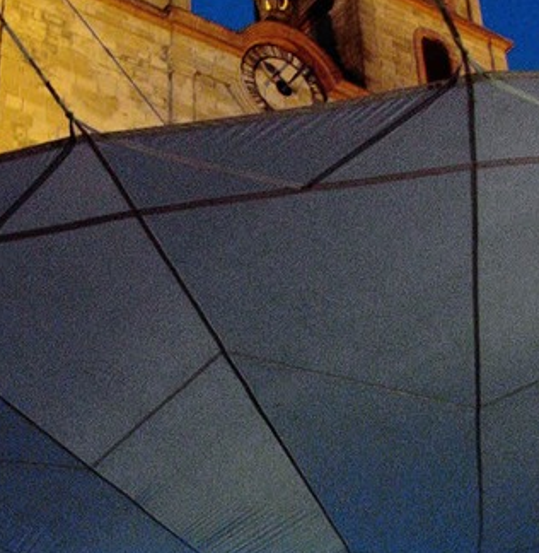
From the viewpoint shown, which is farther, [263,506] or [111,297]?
[263,506]

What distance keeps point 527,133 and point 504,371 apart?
53.7 inches

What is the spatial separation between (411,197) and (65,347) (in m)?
1.84

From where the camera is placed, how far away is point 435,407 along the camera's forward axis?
553cm

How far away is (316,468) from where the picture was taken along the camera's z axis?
5.95 meters

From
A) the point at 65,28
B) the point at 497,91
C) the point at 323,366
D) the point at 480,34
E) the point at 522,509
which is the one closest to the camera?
the point at 497,91

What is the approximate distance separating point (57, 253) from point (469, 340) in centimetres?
201

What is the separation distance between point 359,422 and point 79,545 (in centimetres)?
194

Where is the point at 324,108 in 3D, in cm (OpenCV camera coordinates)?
(23, -70, 449)

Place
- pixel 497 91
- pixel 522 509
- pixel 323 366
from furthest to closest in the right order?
pixel 522 509 > pixel 323 366 > pixel 497 91

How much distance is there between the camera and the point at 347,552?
270 inches

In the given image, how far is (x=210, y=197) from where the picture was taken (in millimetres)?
4714

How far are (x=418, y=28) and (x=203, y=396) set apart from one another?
63.6 feet

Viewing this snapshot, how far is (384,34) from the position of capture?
900 inches

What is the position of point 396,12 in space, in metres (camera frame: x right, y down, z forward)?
(2.78, -5.77, 23.48)

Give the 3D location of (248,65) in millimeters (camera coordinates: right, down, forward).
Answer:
(-364, -3594, 18247)

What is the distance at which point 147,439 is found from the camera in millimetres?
5654

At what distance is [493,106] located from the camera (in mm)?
4459

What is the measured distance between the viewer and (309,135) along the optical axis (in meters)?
4.58

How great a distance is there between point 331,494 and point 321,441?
0.58m

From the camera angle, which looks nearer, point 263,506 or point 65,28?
point 263,506

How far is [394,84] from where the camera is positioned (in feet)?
72.6

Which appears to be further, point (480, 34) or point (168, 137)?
point (480, 34)
